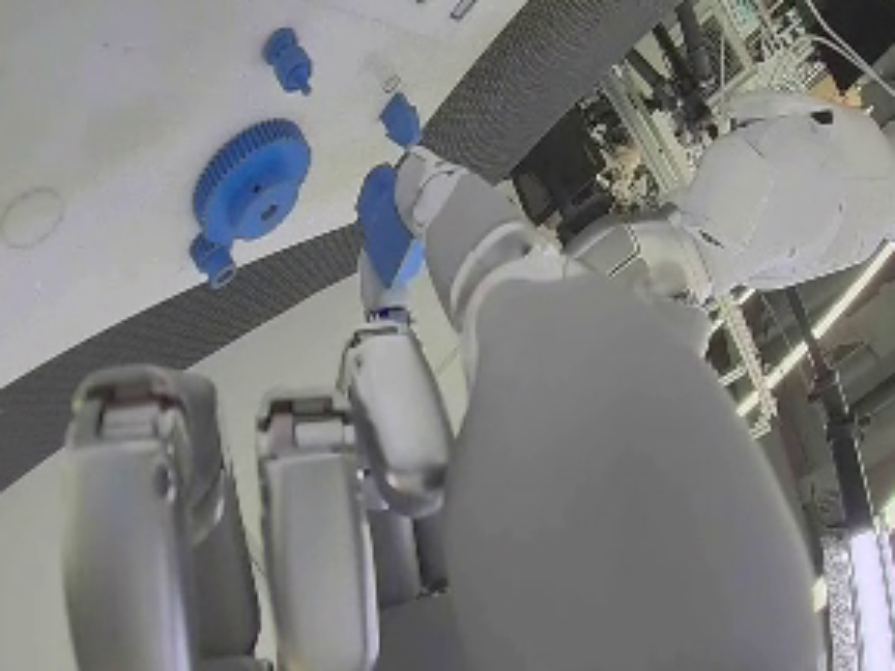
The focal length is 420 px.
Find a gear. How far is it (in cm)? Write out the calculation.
Location: (250, 175)
Edge pixels: (202, 233), (301, 134)
Size in the image = √((301 − 202)² + (233 − 134)²) = 140 px
Real size ≈ 6.2 cm
Depth = focal length × real size ÷ size in the image = 420 × 6.2 ÷ 140 = 18.6 cm
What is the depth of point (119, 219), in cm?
13.4
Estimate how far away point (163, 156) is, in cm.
13.2
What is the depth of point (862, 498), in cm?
49.1
